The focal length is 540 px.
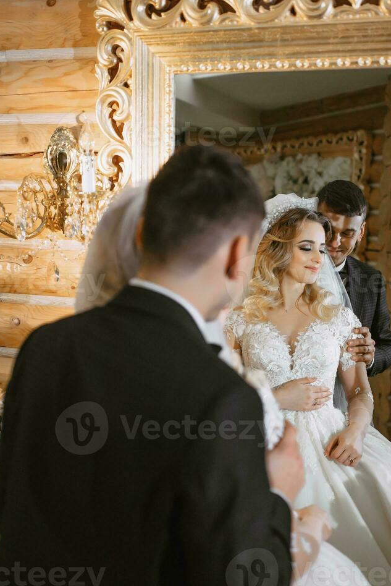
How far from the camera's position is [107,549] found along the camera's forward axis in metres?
0.76

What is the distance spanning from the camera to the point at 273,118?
167cm

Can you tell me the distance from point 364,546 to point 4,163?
1769 mm

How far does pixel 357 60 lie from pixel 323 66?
0.10 m

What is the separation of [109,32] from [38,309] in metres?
1.03

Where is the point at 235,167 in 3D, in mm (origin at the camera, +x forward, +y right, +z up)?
(759, 55, 176)

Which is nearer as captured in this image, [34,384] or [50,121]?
[34,384]

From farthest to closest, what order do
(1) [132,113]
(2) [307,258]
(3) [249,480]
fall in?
(1) [132,113] → (2) [307,258] → (3) [249,480]

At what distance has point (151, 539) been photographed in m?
0.72

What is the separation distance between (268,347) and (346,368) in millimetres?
236

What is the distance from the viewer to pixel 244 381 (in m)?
0.73

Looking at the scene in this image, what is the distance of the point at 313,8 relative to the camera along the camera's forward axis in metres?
1.63

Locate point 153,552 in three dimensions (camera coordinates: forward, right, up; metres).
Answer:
(0.72, -0.06, -0.34)

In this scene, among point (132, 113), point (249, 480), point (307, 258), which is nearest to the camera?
point (249, 480)

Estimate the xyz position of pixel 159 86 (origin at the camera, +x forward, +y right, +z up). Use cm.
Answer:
(181, -12, 69)

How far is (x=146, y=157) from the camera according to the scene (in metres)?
1.84

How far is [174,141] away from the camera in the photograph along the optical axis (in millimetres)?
1824

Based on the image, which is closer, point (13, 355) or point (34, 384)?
point (34, 384)

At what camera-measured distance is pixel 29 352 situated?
80cm

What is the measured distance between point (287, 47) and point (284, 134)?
27cm

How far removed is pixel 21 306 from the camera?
6.99ft

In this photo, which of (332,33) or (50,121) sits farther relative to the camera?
(50,121)

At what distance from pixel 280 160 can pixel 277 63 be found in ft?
1.02
